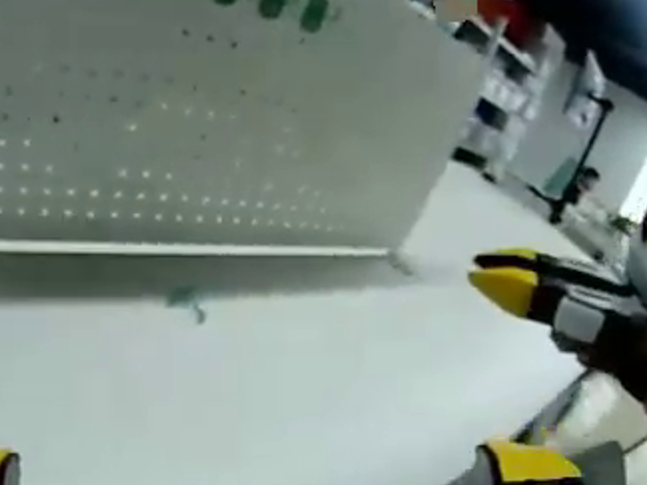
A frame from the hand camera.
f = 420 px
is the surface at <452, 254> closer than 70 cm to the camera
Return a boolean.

false

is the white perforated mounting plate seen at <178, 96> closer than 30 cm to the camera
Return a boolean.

false

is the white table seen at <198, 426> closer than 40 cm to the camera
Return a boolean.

true

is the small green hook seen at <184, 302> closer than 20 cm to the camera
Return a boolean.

false

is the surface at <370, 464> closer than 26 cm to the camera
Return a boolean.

false

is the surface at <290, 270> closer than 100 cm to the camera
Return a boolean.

true

